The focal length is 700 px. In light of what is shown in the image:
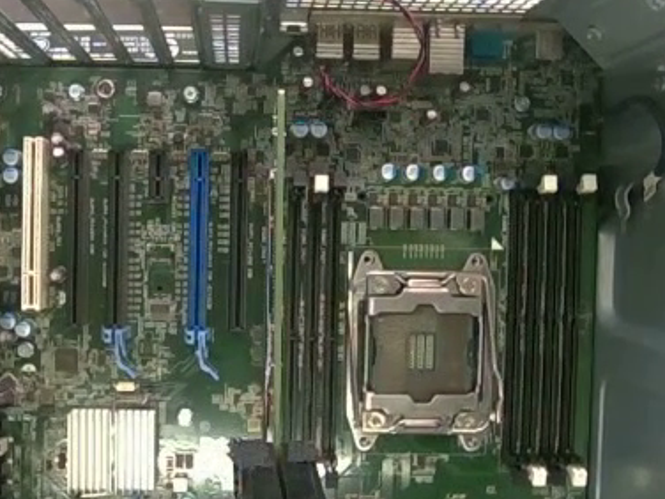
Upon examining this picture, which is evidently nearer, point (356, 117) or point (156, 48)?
point (156, 48)

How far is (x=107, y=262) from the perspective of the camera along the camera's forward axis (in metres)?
0.34

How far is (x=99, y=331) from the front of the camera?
34.5 cm

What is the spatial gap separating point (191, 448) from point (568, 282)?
0.21 m

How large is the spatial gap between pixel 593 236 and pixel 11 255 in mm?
300

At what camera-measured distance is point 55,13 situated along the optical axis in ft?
0.85

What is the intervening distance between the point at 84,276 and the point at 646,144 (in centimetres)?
27.7

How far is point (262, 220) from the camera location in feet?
1.16

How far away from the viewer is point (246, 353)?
1.168 ft

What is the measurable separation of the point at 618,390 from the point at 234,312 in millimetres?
195

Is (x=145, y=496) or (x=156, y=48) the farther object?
(x=145, y=496)

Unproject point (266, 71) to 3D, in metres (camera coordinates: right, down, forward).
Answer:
(-0.034, -0.091, 0.354)

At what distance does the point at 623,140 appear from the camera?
0.36 meters

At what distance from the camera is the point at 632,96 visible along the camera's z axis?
34.8cm

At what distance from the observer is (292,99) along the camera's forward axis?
14.02 inches

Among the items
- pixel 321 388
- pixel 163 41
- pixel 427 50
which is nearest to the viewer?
pixel 163 41

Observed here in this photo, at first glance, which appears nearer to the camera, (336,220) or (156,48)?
(156,48)

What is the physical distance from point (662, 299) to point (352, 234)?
0.14 m

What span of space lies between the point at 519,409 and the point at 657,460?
67 millimetres

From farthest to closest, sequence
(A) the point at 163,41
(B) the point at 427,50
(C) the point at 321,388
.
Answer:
(C) the point at 321,388, (B) the point at 427,50, (A) the point at 163,41

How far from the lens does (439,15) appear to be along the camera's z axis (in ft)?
1.08

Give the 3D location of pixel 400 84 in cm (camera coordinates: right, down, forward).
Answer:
(3.4, -8.4, 36.2)

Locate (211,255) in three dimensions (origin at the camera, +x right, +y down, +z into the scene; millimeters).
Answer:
(-62, 3, 351)
